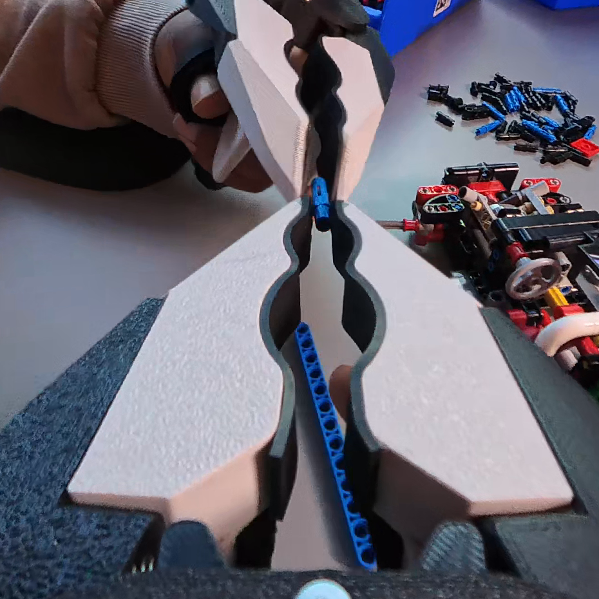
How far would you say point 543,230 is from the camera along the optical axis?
0.738ft

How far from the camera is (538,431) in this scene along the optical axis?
7.3 cm

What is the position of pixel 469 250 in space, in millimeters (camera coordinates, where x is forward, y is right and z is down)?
(263, 89, -27)

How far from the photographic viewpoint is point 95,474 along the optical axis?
0.070m

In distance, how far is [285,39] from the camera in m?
0.188

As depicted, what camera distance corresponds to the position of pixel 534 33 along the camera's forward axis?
497 mm

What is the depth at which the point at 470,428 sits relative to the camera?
0.073m

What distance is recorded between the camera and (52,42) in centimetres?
28.8

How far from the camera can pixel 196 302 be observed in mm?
97

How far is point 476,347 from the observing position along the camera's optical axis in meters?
0.085
